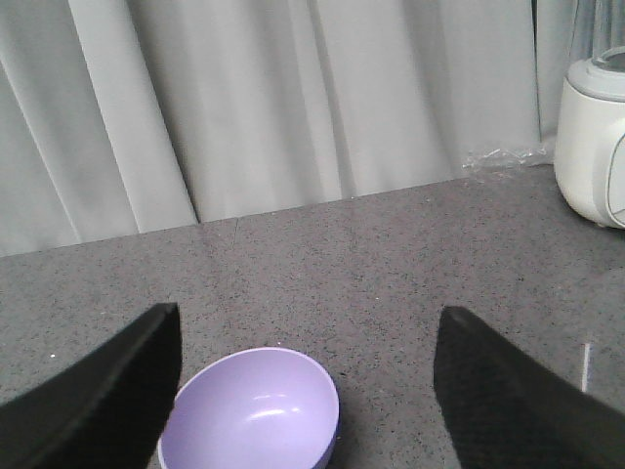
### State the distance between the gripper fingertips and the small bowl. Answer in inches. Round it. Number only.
13

